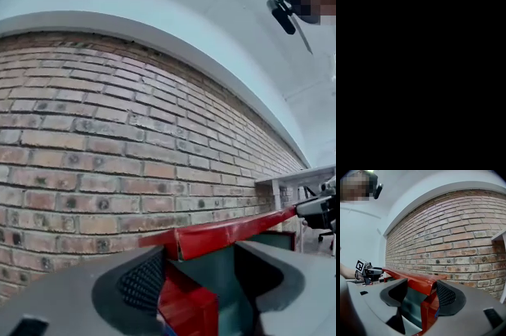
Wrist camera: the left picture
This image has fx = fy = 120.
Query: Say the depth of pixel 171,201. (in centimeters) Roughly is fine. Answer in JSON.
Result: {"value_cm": 42}
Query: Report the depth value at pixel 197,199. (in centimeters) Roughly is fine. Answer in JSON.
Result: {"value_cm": 46}
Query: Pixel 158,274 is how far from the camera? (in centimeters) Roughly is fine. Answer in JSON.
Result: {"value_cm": 7}
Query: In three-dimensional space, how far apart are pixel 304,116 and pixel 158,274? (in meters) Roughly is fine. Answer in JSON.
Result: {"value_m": 4.78}
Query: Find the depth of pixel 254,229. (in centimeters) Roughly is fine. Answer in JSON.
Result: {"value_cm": 9}
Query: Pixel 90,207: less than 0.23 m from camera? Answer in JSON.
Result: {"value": false}
